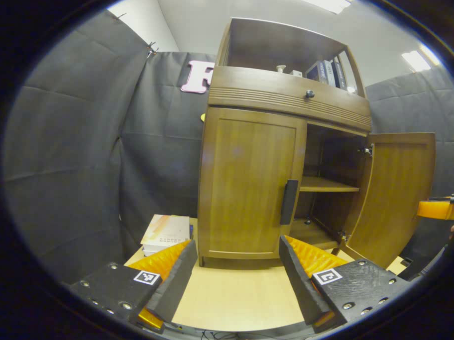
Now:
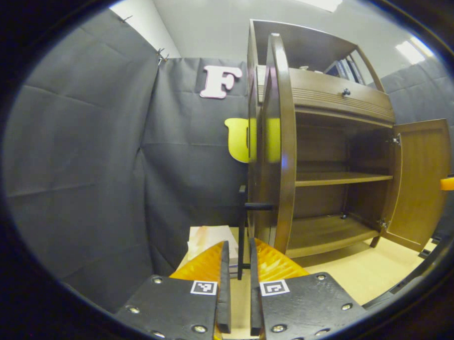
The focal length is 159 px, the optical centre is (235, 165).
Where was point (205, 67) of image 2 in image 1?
[190, 62]
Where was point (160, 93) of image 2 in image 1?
[143, 86]
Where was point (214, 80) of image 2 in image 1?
[196, 75]
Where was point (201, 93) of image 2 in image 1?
[182, 87]
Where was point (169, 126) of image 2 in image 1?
[147, 118]
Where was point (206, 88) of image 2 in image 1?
[188, 83]
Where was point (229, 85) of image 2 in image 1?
[210, 81]
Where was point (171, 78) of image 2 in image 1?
[156, 72]
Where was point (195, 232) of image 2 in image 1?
[157, 220]
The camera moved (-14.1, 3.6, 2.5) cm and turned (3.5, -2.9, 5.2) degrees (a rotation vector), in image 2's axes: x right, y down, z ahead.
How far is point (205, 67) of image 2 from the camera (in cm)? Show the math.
In image 1: (190, 62)
Lens distortion: too large to triangulate
Estimated depth ≈ 98.9 cm
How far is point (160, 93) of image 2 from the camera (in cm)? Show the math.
In image 1: (143, 86)
Lens distortion: too large to triangulate
Estimated depth ≈ 93.4 cm
